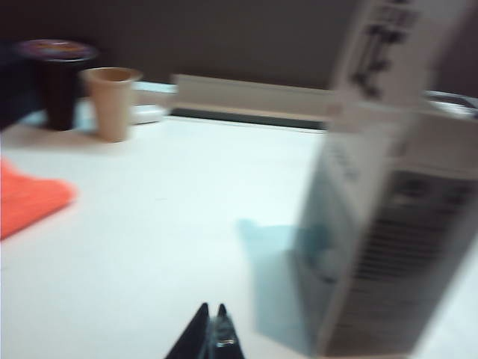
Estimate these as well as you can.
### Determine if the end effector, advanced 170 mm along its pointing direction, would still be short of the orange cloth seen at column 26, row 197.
yep

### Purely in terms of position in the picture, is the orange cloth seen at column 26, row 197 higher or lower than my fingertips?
The orange cloth seen at column 26, row 197 is higher in the picture.

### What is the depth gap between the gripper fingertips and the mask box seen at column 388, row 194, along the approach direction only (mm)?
Approx. 83 mm.

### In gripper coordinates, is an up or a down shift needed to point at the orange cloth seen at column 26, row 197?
It's down.

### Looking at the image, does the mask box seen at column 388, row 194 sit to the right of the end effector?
yep

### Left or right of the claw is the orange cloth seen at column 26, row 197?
Left for the orange cloth seen at column 26, row 197.

